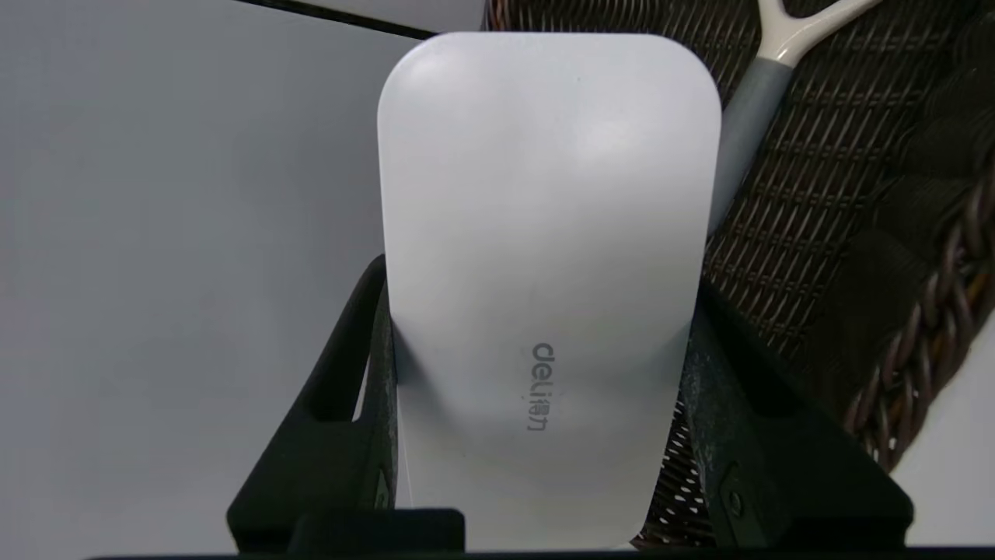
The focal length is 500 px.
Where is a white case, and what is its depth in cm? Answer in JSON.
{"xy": [550, 129], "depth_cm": 9.2}
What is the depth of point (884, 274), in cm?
16.7
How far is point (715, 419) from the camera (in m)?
0.097
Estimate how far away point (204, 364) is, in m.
0.200
